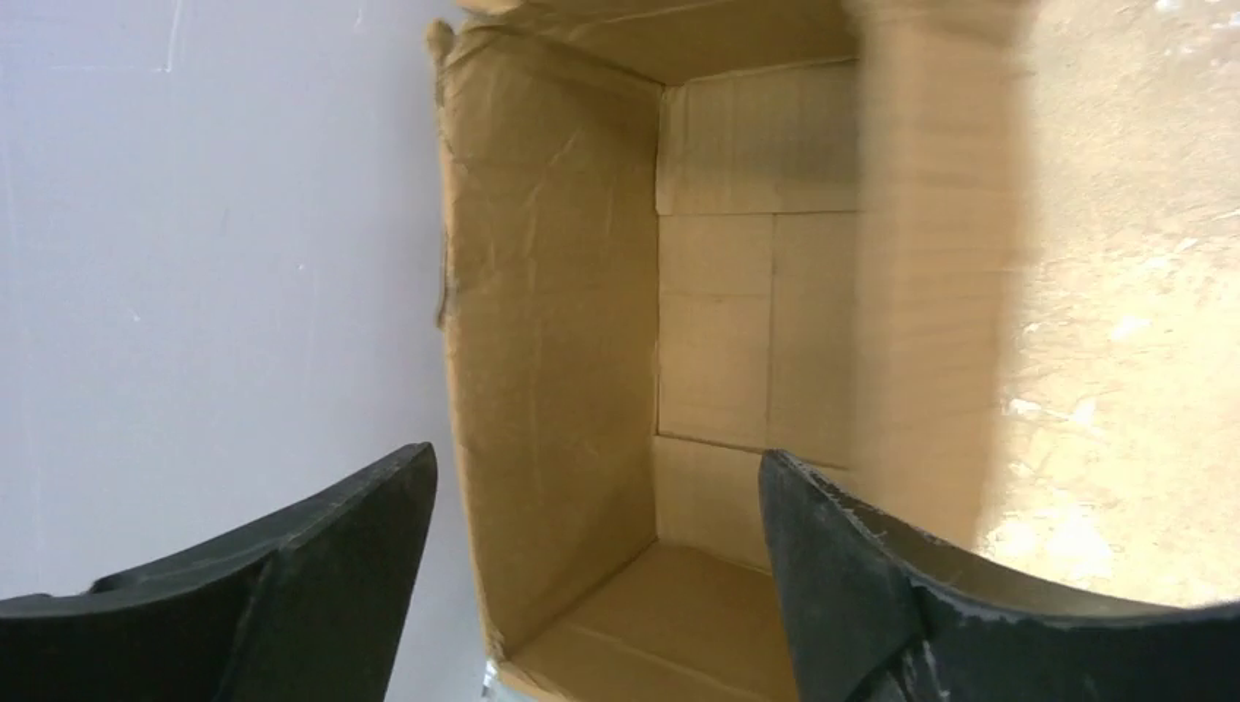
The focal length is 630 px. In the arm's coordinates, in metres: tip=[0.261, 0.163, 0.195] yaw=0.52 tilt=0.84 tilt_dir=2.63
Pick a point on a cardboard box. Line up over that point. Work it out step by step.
Cardboard box: pixel (695, 321)
Where the gripper would land: (801, 358)
Error right in the image ≈ -0.056 m
Error up in the image ≈ 0.016 m
Image right, in the arm's axes = (cos(yaw), sin(yaw)) = (cos(0.52), sin(0.52)) = (0.868, 0.497)
Image up, in the arm's axes = (-sin(yaw), cos(yaw)) = (-0.497, 0.868)
Move = error right × image right + error up × image up = -0.056 × (0.868, 0.497) + 0.016 × (-0.497, 0.868) = (-0.057, -0.014) m
Goal = tip + move = (0.261, 0.163) + (-0.057, -0.014) = (0.204, 0.149) m
Distance to move = √((-0.057)² + (-0.014)²) = 0.059 m
Already lined up (within 0.02 m)? 0.059 ≥ 0.02, so no
